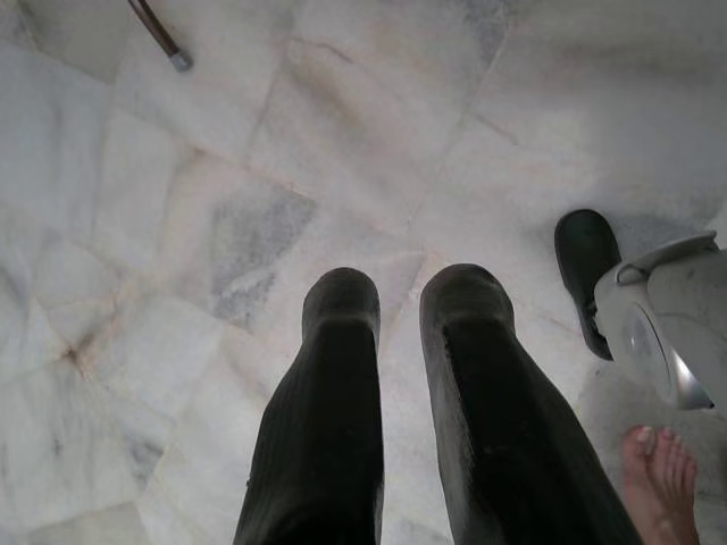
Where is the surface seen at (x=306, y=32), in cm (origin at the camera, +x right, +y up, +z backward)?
(-8.4, 33.4, -64.7)

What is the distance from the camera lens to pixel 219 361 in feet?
2.530

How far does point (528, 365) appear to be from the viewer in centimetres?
7.4

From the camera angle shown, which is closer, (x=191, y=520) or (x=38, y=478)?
(x=191, y=520)

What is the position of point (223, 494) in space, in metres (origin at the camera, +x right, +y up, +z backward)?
(-0.253, -0.396, -0.818)

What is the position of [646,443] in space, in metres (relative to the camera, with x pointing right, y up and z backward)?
(0.343, -0.211, -0.565)

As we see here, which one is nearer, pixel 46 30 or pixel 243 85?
pixel 243 85

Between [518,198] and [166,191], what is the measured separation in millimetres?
542

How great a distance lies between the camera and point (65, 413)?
35.69 inches

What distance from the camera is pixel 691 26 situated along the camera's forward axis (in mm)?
532

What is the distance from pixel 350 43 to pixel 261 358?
1.597ft

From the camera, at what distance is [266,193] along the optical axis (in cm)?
69.3

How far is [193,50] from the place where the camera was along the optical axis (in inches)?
27.39

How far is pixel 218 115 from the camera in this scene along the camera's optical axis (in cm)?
69.7

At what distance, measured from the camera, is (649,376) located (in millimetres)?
293

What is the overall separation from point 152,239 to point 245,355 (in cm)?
25.1

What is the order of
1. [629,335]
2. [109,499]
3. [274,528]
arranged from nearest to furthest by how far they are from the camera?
1. [274,528]
2. [629,335]
3. [109,499]

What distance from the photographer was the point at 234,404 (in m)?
0.778

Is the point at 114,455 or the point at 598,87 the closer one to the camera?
the point at 598,87

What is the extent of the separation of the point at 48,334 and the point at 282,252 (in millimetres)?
540

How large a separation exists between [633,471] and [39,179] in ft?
3.425

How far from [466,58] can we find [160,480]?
87.7 cm

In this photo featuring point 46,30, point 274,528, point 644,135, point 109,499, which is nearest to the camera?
point 274,528
